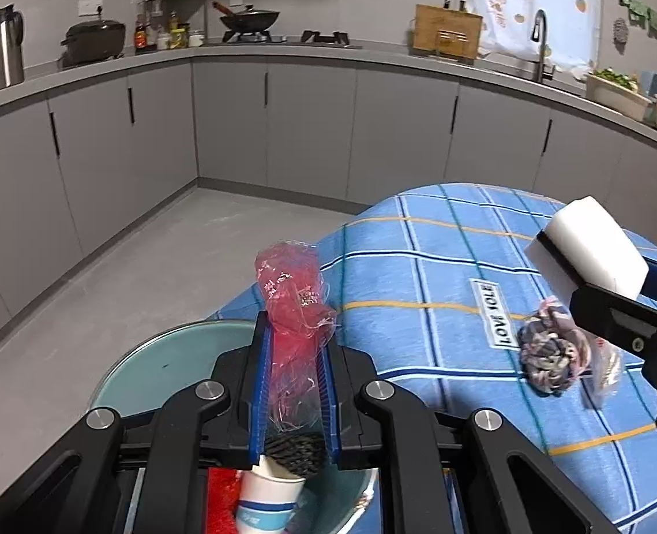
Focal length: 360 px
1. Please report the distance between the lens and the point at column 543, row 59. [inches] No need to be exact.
54 inches.
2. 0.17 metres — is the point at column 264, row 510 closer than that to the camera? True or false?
False.
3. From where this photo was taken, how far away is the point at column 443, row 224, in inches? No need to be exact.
18 inches.
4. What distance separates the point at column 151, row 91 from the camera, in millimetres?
1235 millimetres.
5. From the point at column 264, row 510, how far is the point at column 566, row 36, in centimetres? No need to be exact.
236 centimetres.
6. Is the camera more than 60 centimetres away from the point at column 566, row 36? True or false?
True.
